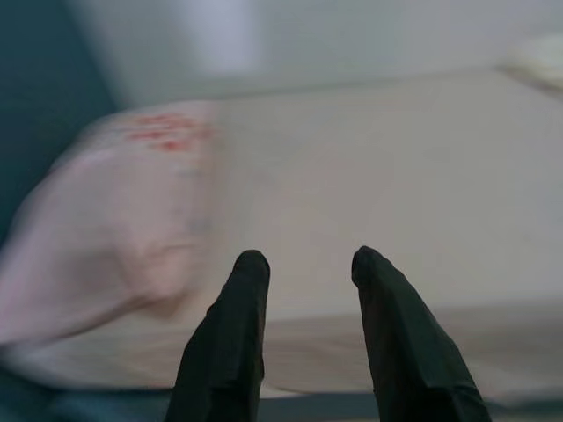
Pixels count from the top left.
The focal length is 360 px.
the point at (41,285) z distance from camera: 0.560 m
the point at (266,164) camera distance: 0.845 m
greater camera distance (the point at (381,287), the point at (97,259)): the point at (97,259)
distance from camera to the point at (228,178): 0.831 m
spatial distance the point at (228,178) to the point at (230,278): 0.753 m
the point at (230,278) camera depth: 0.092 m
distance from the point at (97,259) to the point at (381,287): 0.556 m
